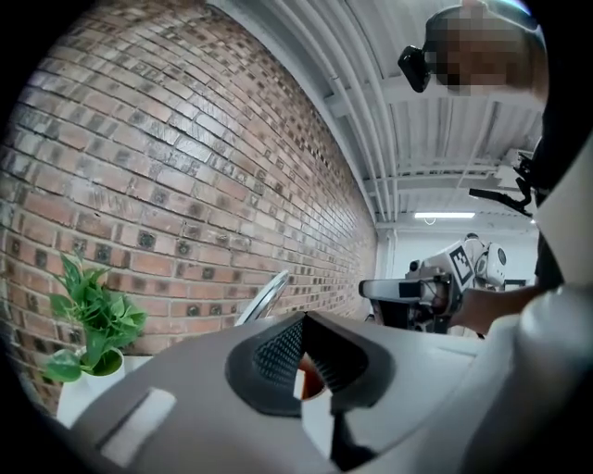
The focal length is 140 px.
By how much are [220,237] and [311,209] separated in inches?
22.84

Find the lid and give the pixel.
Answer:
(263, 299)

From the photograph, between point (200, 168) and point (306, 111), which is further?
point (306, 111)

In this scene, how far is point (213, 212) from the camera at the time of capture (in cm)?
40.6

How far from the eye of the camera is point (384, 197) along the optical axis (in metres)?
2.115

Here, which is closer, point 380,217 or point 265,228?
point 265,228

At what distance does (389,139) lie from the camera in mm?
1110

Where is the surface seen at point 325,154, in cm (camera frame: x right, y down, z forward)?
(21.2, -68.4, 100.8)

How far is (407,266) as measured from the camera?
291.9 centimetres

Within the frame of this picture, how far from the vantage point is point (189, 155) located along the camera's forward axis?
1.057ft

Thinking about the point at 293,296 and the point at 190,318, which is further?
the point at 293,296

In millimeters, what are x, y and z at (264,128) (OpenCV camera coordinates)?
(-159, -514, 535)

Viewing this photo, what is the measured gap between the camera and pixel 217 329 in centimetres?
40.6

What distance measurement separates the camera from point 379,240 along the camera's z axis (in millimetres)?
3583

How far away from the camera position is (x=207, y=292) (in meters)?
0.390

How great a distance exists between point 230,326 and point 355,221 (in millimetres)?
1645

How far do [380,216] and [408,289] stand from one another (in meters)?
3.555

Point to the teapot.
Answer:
[312,381]

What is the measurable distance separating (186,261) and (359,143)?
90.45 inches
